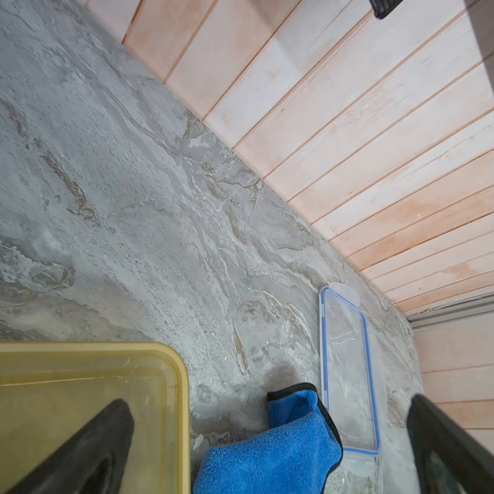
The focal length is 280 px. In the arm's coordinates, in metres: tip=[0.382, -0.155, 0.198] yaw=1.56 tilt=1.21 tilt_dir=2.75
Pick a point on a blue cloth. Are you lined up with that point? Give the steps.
Blue cloth: pixel (266, 458)
Spot straight below the gripper: (93, 430)
Gap right in the picture ≈ 0.131 m
Gap up in the picture ≈ -0.017 m
Picture right, in the arm's axes = (cos(yaw), sin(yaw)) = (cos(1.56), sin(1.56)) = (0.011, 1.000)
Picture up, in the arm's axes = (-sin(yaw), cos(yaw)) = (-1.000, 0.011)
Move = gap right × picture right + gap up × picture up = 0.131 × (0.011, 1.000) + (-0.017) × (-1.000, 0.011) = (0.018, 0.131) m
Goal = tip + move = (0.382, -0.155) + (0.018, 0.131) = (0.400, -0.024) m
Length of the move = √(0.018² + 0.131²) = 0.132 m
Lined up (within 0.02 m)? 0.132 ≥ 0.02, so no
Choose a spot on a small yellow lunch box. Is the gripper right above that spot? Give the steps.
Small yellow lunch box: pixel (31, 405)
Spot straight below the gripper: (93, 430)
Gap right in the picture ≈ -0.043 m
Gap up in the picture ≈ 0.013 m
Picture right, in the arm's axes = (cos(yaw), sin(yaw)) = (cos(1.56), sin(1.56)) = (0.011, 1.000)
Picture up, in the arm's axes = (-sin(yaw), cos(yaw)) = (-1.000, 0.011)
Move = gap right × picture right + gap up × picture up = -0.043 × (0.011, 1.000) + 0.013 × (-1.000, 0.011) = (-0.013, -0.043) m
Goal = tip + move = (0.382, -0.155) + (-0.013, -0.043) = (0.369, -0.198) m
Length of the move = √((-0.013)² + (-0.043)²) = 0.045 m
Lined up (within 0.02 m)? 0.045 ≥ 0.02, so no
